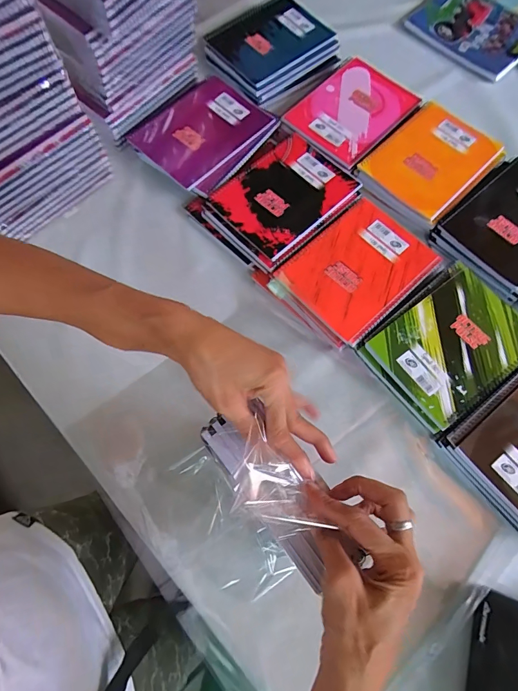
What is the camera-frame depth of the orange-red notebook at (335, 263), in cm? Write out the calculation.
Edges: (293, 314), (393, 219)
Actual span across the view ≈ 20.0 cm
Span in the image = √((393 − 293)² + (314 − 219)²) = 138 px
Focal length ≈ 370 px
Depth = focal length × actual span ÷ span in the image = 370 × 20.0 ÷ 138 = 53.6 cm
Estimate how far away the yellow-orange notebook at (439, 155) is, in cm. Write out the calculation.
Edges: (392, 198), (467, 124)
Actual span across the view ≈ 17.0 cm
Span in the image = √((467 − 392)² + (198 − 124)²) = 105 px
Depth = focal length × actual span ÷ span in the image = 370 × 17.0 ÷ 105 = 59.9 cm
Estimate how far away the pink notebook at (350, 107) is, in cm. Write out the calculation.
Edges: (314, 146), (388, 77)
Actual span across the view ≈ 17.3 cm
Span in the image = √((388 − 314)² + (146 − 77)²) = 101 px
Depth = focal length × actual span ÷ span in the image = 370 × 17.3 ÷ 101 = 63.4 cm
